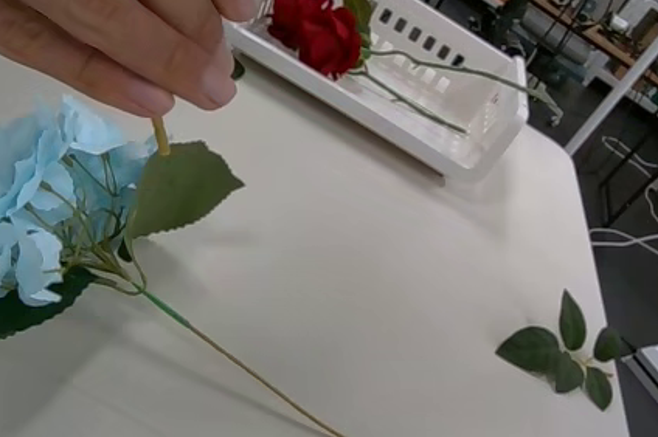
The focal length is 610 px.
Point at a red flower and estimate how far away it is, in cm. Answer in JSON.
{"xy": [329, 41], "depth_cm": 75.6}
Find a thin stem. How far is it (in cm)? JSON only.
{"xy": [166, 309], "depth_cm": 38.6}
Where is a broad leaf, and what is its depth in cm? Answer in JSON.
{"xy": [571, 326], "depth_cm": 61.7}
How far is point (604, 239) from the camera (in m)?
3.13
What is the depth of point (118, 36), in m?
0.17
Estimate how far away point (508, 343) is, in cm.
54.0
